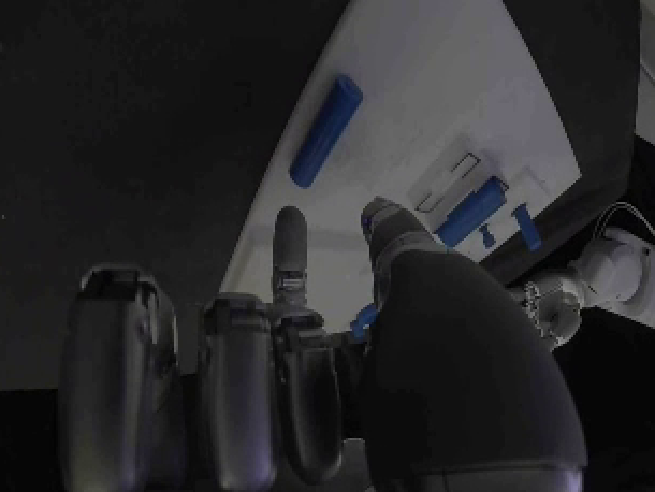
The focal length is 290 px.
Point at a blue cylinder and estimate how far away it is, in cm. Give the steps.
Position in the image: (344, 97)
Endpoints: (299, 185), (352, 82)
Size in pixels = √((352 − 299)² + (185 − 82)²) = 116 px
Physical size ≈ 5.2 cm
Distance = focal length × physical size ÷ size in pixels = 290 × 5.2 ÷ 116 = 13.0 cm
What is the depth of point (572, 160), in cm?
27.2
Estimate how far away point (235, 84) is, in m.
0.12
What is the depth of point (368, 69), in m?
0.13
